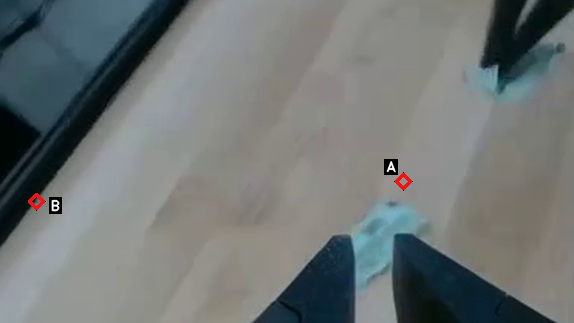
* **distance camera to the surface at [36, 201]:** 40.0cm
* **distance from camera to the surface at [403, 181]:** 30.5cm
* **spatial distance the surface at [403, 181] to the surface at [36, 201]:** 28.2cm
